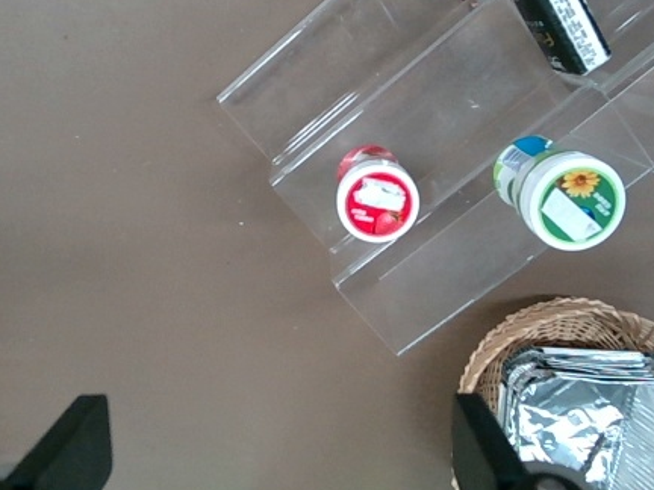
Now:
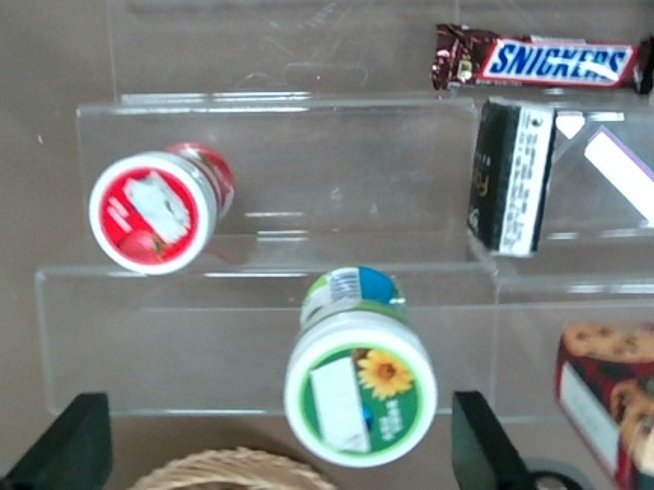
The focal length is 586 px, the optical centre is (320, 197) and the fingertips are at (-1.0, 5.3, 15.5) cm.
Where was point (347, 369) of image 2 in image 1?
[559, 194]
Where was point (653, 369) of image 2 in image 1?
out of view
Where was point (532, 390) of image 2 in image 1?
out of view
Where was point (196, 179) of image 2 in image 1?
[387, 164]
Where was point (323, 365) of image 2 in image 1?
[544, 202]
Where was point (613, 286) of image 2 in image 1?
out of view
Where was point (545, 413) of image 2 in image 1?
out of view
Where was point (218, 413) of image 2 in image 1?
[483, 297]
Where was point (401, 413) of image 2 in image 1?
[605, 196]
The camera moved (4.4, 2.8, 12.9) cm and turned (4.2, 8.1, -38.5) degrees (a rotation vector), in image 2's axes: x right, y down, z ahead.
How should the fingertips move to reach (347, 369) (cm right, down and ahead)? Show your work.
In image 1: (559, 194)
Lens distortion: small
With the camera's turn undone = (559, 194) rotated by (-4.2, -8.1, 38.5) degrees = (413, 352)
Shift in x = 413 − 347 = 66 px
Pixels from centre = 413 − 320 = 93 px
Depth = (focal length × move right − pixels from centre × move ahead) ÷ shift = (586 × 4.4 − 93 × 12.9) ÷ 66 = (2578.4 − 1199.7) ÷ 66 = 1378.7 ÷ 66 = 20.9 cm
Right of the camera = (x − centre x) × depth ÷ focal length = (347 − 320) × 20.9 ÷ 586 = 1.0 cm
Down from the camera = (y − centre y) × depth ÷ focal length = (369 − 197) × 20.9 ÷ 586 = 6.1 cm
Offset = (right, down, depth) − fingertips = (1.0, 6.1, 20.9) − (-1.0, 5.3, 15.5) = (2.0, 0.8, 5.4) cm
Between the fingers? no
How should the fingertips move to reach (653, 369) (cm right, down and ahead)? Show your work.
In image 1: out of view, so can't triangulate
Estimated depth ≈ 24.3 cm
Right of the camera ≈ 14.0 cm
Down from the camera ≈ 7.3 cm
Offset = (right, down, depth) − fingertips = (14.0, 7.3, 24.3) − (-1.0, 5.3, 15.5) = (15.0, 2.0, 8.8) cm
Between the fingers? no
